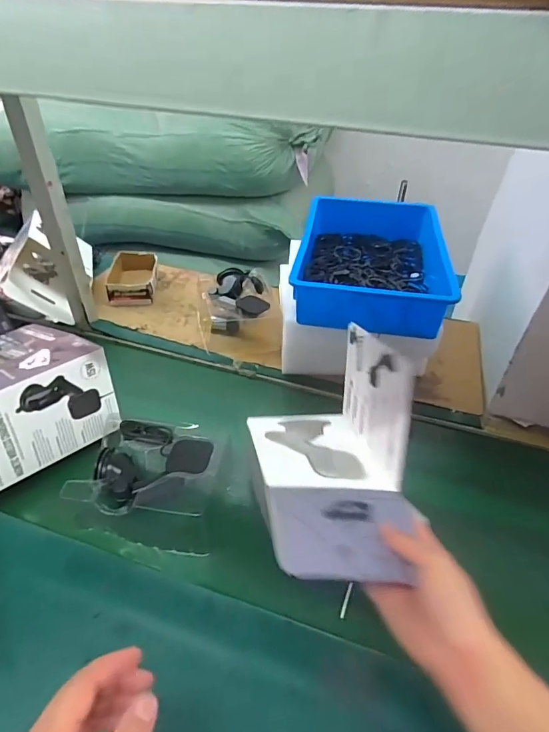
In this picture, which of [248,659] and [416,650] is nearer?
[416,650]

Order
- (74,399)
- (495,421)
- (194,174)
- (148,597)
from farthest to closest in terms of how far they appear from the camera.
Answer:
1. (194,174)
2. (495,421)
3. (74,399)
4. (148,597)

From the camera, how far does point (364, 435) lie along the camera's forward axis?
22.49 inches

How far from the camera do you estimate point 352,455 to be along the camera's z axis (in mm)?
541

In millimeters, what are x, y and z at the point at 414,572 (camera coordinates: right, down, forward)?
(128, 188, 386)

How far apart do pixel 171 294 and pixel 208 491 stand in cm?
62.1

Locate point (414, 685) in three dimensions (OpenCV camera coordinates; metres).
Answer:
(0.154, 0.352, 0.467)

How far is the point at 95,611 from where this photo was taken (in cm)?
51.4

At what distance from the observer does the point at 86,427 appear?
0.667m

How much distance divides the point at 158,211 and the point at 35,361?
141.7 centimetres

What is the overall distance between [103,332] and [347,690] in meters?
0.791

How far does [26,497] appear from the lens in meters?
0.627

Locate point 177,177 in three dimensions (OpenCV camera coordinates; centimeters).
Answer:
(-39.3, -76.7, 171.7)

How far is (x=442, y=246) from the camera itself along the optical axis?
0.802m

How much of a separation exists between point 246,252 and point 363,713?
64.68 inches

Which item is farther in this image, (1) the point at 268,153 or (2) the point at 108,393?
(1) the point at 268,153

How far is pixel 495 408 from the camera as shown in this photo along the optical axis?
846mm

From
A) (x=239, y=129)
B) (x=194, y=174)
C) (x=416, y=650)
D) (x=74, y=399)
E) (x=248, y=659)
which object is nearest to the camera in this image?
(x=416, y=650)

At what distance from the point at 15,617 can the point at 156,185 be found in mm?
1650

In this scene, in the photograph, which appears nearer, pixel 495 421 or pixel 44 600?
pixel 44 600

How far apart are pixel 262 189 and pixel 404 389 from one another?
141.0cm

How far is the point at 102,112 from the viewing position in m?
1.542

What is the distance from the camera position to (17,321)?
911 mm
